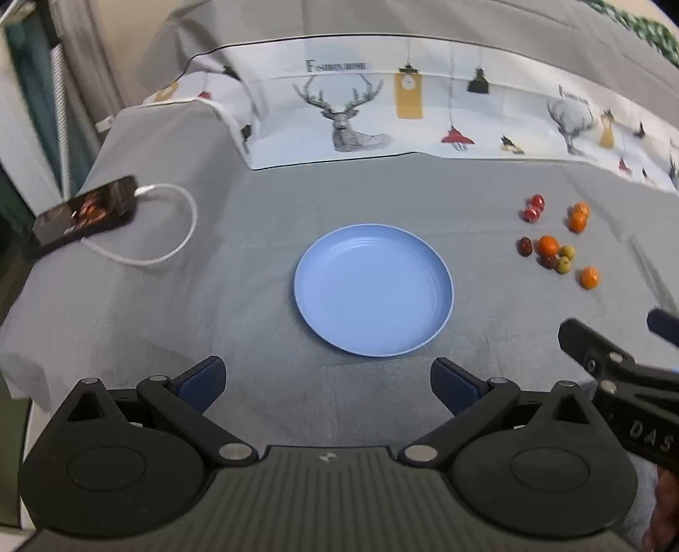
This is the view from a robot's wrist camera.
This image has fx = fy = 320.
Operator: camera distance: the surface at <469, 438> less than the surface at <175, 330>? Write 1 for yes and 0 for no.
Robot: 1
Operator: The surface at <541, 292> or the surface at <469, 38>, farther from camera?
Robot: surface at <469, 38>
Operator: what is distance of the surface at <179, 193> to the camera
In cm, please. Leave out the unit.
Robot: 34.0
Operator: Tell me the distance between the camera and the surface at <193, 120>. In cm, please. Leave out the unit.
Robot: 41.1
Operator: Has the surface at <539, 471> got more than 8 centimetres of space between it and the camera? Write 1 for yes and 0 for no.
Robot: 0
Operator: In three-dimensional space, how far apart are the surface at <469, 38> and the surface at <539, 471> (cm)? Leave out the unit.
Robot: 75.6
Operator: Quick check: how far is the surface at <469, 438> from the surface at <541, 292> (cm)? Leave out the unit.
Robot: 43.0
